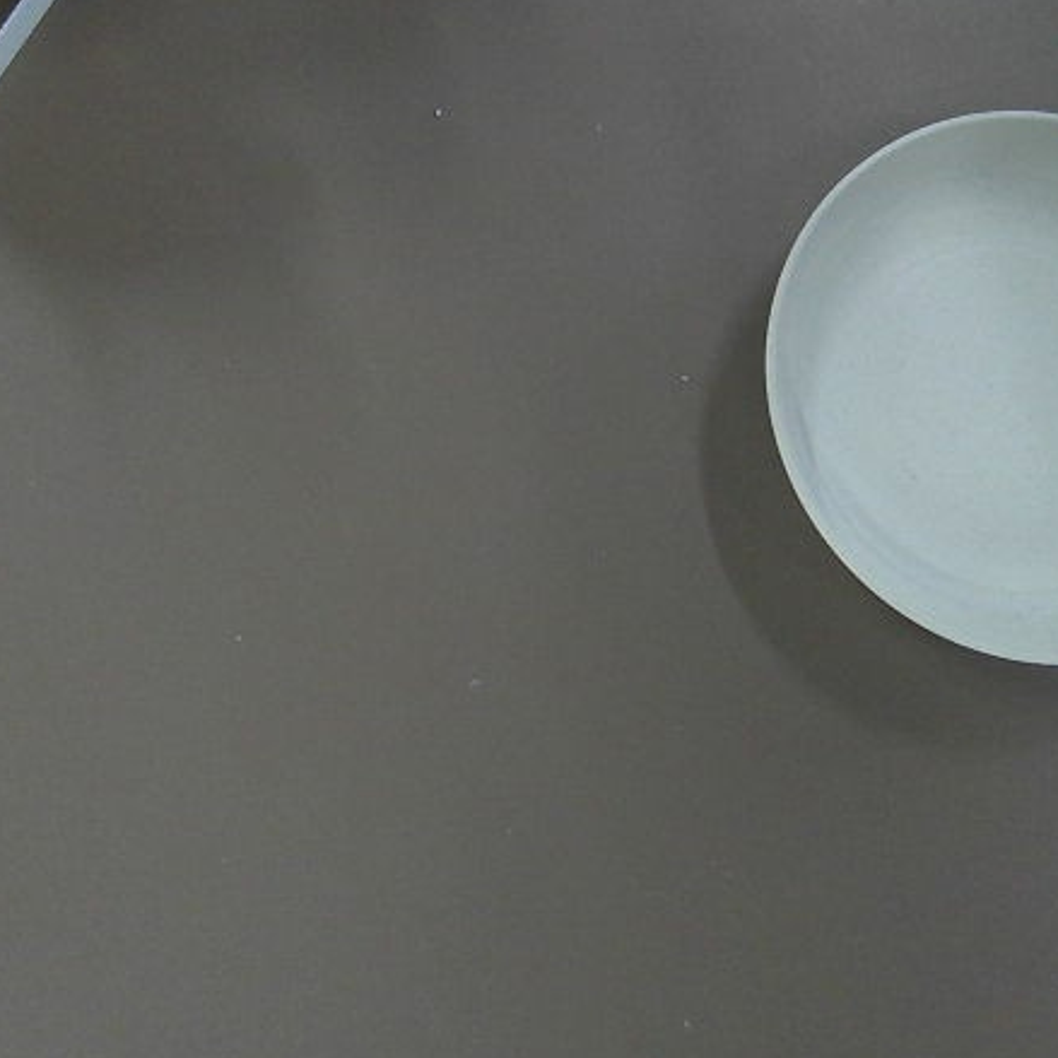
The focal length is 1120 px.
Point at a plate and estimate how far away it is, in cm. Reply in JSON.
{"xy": [1027, 319], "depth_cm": 42.0}
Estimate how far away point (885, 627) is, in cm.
40.1
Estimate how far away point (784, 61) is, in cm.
42.9
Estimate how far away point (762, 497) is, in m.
0.404
